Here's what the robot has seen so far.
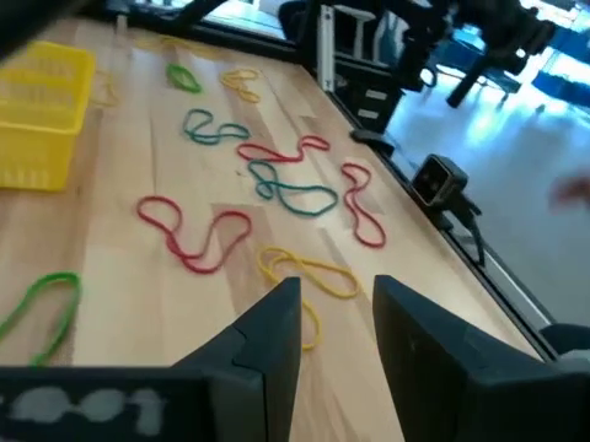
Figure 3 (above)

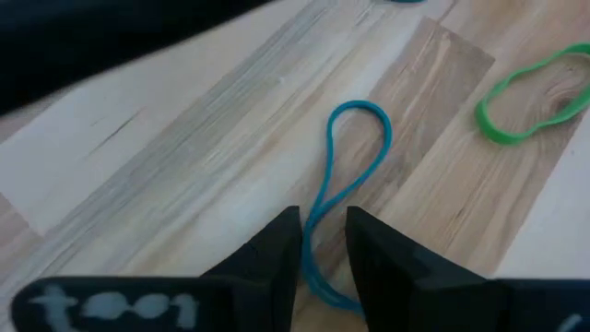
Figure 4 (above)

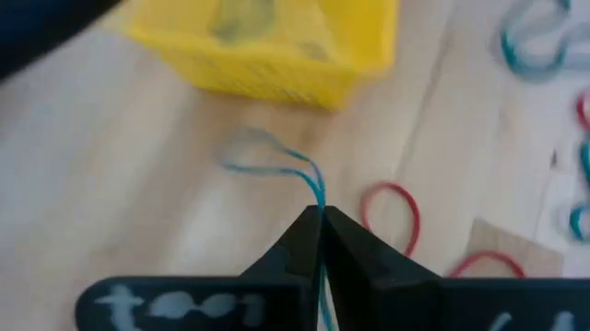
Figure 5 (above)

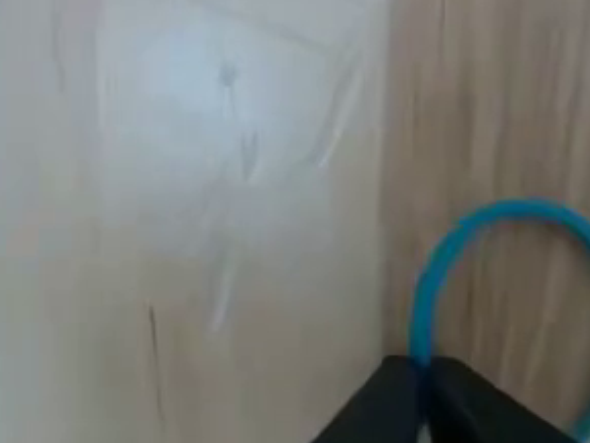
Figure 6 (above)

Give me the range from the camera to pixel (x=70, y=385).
~4 inches
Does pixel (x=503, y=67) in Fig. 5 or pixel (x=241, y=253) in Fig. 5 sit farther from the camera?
Pixel (x=503, y=67) in Fig. 5
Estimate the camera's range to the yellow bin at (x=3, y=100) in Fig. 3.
~14 inches
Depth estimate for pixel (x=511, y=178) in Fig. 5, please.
~6 inches
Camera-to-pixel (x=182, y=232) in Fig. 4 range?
~4 inches
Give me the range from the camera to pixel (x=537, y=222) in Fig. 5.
~6 inches
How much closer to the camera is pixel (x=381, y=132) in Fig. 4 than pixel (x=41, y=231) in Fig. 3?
6 inches
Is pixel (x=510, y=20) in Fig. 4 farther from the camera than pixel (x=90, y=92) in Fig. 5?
No
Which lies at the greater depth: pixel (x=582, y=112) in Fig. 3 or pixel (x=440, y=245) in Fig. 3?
Pixel (x=582, y=112) in Fig. 3
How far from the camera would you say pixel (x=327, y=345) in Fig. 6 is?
~4 inches
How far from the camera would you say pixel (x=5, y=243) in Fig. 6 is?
~4 inches
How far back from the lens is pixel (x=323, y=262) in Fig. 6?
~4 inches
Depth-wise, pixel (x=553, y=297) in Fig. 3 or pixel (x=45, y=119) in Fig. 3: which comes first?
Pixel (x=45, y=119) in Fig. 3
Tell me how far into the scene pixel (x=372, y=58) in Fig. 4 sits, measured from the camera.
~4 inches
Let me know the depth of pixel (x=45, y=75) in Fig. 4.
~4 inches
